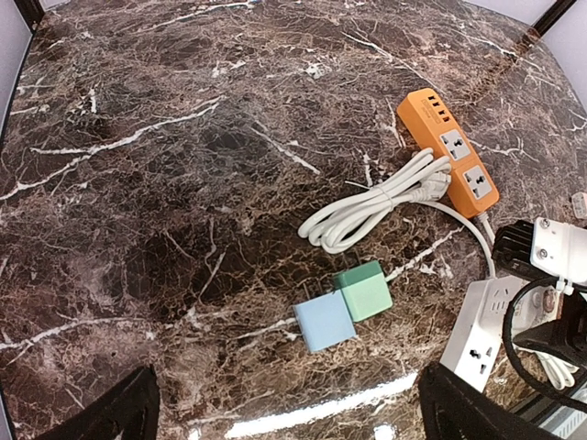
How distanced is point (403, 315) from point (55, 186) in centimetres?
37.7

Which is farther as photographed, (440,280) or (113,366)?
(440,280)

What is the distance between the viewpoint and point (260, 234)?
0.285 m

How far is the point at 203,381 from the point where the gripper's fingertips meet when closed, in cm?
18.6

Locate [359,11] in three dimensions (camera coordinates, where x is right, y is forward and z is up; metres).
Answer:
(0.113, 0.404, 0.324)

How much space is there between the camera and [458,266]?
30.7 centimetres

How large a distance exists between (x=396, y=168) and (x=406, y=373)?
21.5 centimetres

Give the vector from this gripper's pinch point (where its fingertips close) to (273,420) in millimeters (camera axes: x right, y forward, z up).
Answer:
(-13, 147, -122)

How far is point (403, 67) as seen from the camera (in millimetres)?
379

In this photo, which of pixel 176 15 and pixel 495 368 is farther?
pixel 176 15

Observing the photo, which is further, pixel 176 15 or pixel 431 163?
pixel 176 15

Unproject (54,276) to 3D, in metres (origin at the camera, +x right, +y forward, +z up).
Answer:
(-0.222, 0.243, -0.053)

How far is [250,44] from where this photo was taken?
35.0 centimetres

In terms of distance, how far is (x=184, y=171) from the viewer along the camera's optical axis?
291 mm

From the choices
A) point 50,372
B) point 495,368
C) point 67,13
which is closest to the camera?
point 50,372

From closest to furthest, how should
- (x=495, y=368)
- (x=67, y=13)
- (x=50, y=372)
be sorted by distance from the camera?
1. (x=50, y=372)
2. (x=495, y=368)
3. (x=67, y=13)

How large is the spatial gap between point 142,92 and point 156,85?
1.7cm

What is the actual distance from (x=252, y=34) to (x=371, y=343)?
385 millimetres

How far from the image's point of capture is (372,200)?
278 millimetres

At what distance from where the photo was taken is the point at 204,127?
1.009ft

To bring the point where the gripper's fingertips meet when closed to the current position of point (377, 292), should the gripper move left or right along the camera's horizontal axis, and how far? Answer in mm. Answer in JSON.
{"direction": "right", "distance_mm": 76}

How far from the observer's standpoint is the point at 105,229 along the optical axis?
0.866 ft

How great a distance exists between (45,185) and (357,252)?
33.1 cm

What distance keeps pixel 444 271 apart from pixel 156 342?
0.292 metres

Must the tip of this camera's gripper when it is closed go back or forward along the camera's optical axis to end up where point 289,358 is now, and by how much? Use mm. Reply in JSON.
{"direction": "forward", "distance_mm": 165}

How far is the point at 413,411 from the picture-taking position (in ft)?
0.842

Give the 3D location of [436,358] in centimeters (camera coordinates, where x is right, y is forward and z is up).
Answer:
(15.3, 27.5, -14.0)
